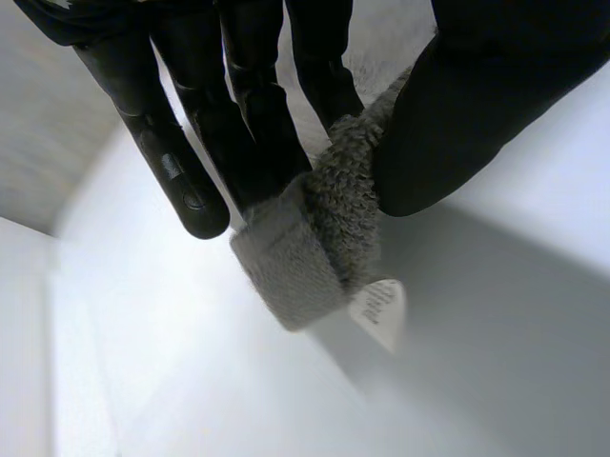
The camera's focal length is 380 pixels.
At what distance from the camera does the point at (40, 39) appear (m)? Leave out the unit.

0.549

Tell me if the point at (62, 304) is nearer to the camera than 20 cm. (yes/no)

no

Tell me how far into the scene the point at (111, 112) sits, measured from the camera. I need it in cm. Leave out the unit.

63.5

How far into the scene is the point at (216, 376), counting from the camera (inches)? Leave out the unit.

9.4

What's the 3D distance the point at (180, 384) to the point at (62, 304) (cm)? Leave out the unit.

28.0

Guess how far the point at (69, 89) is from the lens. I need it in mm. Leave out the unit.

591

